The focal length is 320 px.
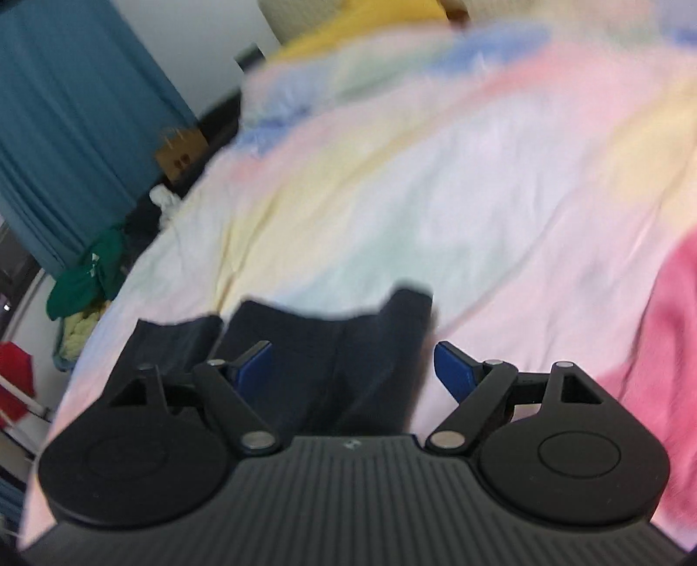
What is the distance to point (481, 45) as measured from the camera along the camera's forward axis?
482 millimetres

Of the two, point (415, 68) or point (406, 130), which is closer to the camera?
point (406, 130)

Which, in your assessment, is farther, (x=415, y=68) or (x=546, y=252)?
(x=415, y=68)

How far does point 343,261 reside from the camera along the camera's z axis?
13.18 inches

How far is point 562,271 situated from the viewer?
0.633 ft

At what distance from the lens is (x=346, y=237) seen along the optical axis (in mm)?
357

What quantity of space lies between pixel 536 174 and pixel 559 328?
159 millimetres

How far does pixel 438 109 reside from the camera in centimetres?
42.0

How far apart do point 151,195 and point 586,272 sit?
1.69 m

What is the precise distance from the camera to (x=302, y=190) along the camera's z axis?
1.579 ft

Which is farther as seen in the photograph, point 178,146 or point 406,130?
point 178,146

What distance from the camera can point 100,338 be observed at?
1.694 ft

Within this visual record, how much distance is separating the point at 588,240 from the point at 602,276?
0.110 feet

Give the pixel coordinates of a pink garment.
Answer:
[667, 331]

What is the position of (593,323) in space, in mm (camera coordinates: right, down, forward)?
(145, 29, 158)

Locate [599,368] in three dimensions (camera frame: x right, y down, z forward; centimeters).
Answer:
(13.7, 5.2, 13.9)

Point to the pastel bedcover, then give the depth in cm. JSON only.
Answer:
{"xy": [436, 209], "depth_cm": 30.8}

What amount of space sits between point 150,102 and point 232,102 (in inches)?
25.74

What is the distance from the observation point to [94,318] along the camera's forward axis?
3.904 feet
